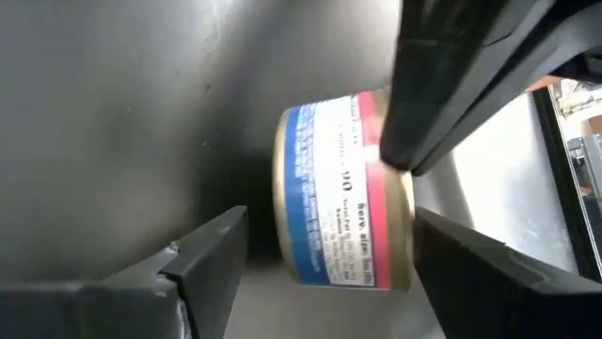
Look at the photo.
Q1. Check whether point [480, 46] lies at a greater depth than point [126, 198].
A1. nope

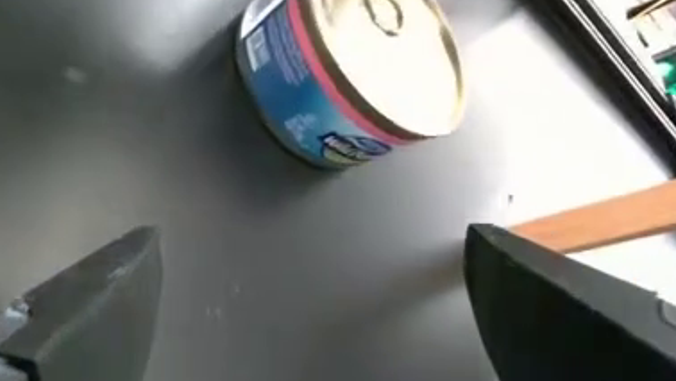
Q2. Check whether point [49, 15] lies at a greater depth than point [646, 106].
A2. nope

